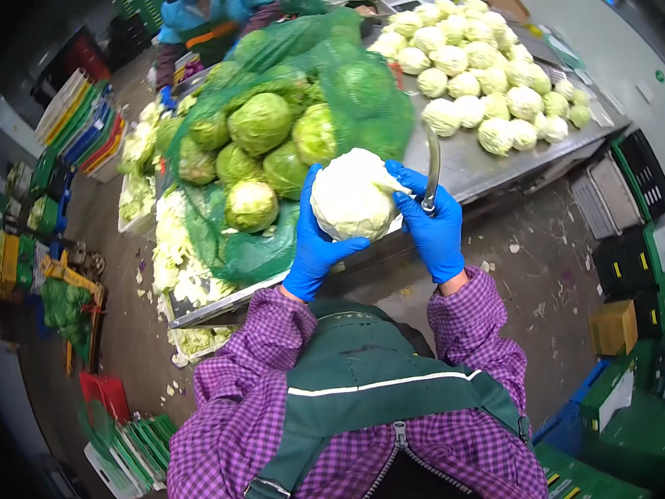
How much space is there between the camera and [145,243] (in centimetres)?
155.3

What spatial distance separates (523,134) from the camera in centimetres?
57.0

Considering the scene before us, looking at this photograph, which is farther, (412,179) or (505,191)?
(505,191)

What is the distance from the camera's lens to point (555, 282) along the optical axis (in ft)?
4.076

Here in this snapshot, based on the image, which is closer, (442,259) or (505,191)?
(442,259)

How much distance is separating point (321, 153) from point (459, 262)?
330 millimetres

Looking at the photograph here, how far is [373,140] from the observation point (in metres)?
0.529

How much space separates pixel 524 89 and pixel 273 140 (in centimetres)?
79.0

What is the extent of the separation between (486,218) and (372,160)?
1.402 metres

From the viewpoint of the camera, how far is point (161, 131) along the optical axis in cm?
68.6

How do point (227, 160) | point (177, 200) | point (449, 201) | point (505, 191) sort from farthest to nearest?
point (505, 191) > point (177, 200) > point (227, 160) > point (449, 201)

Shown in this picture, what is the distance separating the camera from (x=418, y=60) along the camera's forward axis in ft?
2.294

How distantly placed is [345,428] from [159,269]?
0.716 m

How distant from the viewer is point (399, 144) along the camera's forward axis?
569 millimetres

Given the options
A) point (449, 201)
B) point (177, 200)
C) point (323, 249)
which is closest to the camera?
point (449, 201)

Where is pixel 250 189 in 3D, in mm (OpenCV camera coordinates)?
(-194, -138, 568)

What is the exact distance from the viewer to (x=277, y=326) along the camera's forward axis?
14.34 inches

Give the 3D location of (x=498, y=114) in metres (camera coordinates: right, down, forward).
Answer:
(0.544, -0.455, 0.628)

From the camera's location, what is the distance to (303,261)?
1.162 ft

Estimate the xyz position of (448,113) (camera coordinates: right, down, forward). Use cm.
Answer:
(35.3, -42.4, 64.8)

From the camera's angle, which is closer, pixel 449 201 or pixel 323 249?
pixel 449 201

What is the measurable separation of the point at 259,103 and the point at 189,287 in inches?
21.04

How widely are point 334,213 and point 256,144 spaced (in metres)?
0.347
